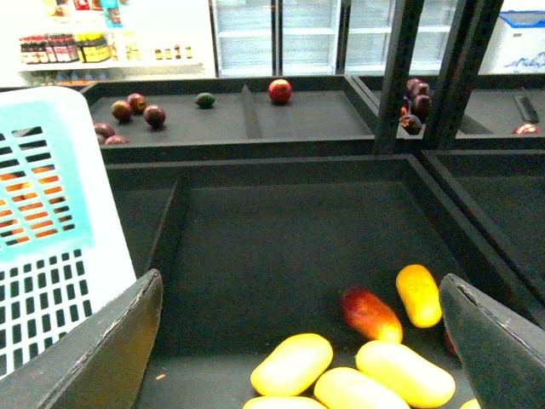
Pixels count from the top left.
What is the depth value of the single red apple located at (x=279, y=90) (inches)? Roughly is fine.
Approx. 55 inches
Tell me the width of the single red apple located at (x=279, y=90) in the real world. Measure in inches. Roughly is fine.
Approx. 4 inches
